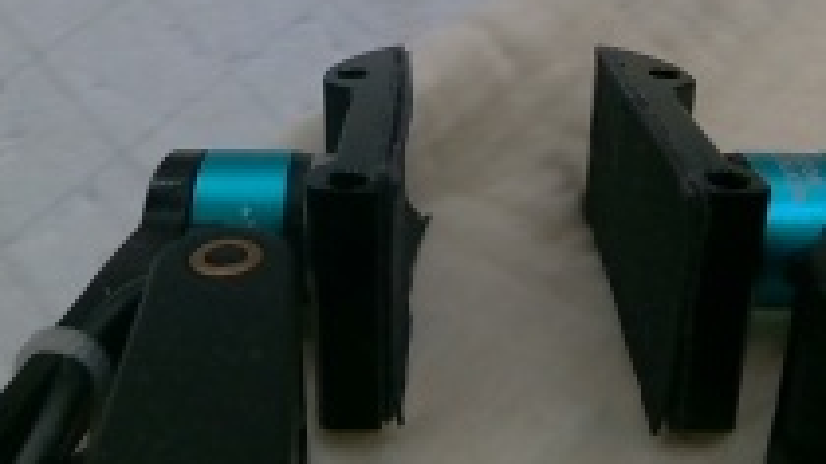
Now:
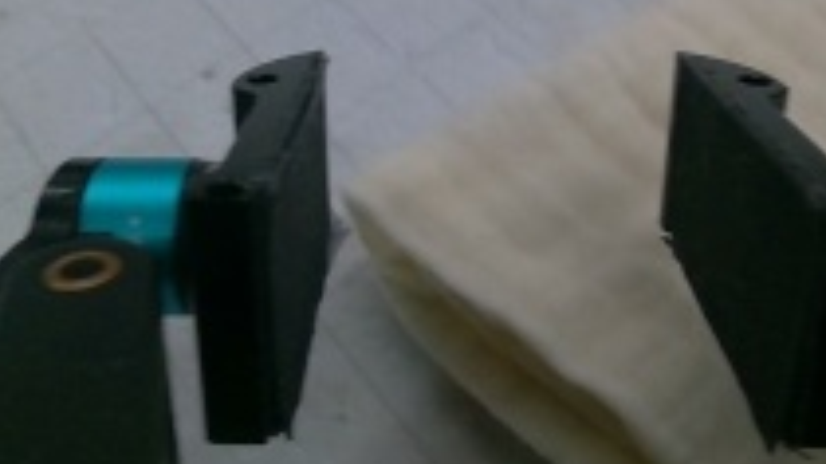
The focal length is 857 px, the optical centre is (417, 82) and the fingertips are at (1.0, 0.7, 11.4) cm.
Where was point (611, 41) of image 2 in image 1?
[467, 25]
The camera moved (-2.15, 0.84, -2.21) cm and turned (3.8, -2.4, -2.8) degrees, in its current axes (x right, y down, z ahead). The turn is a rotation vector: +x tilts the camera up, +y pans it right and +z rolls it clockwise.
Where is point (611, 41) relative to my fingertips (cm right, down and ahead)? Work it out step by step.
In image 1: (467, 25)
Lens distortion: small
Without the rotation = (467, 25) rotated by (-3.8, 2.4, 2.8) degrees = (504, 85)
Parallax in x = 504 - 611 = -107 px
Pixels from centre = 504 - 417 = 87 px
Depth = (focal length × move right - pixels from centre × move ahead) / parallax = (857 × (-2.15) - 87 × (-2.21)) / (-107) = (-1842.55 - (-192.27)) / (-107) = -1650.28 / (-107) = 15.4 cm
Right of the camera = (x - centre x) × depth / focal length = (611 - 417) × 15.4 / 857 = 3.5 cm
Down from the camera = (y - centre y) × depth / focal length = (41 - 82) × 15.4 / 857 = -0.7 cm
From the fingertips = (right, down, depth) - fingertips = (3.5, -0.7, 15.4) - (1.0, 0.7, 11.4) = (2.5, -1.4, 4.0) cm
Would closing now pinch that exact spot? no
